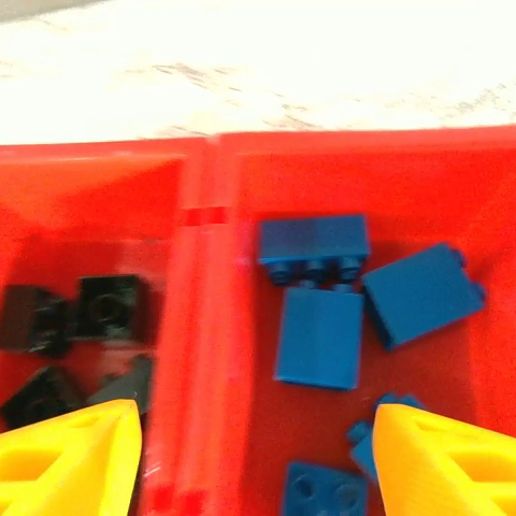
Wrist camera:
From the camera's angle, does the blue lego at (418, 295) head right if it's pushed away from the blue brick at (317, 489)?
Yes
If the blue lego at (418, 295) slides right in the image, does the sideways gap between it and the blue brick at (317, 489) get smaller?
No
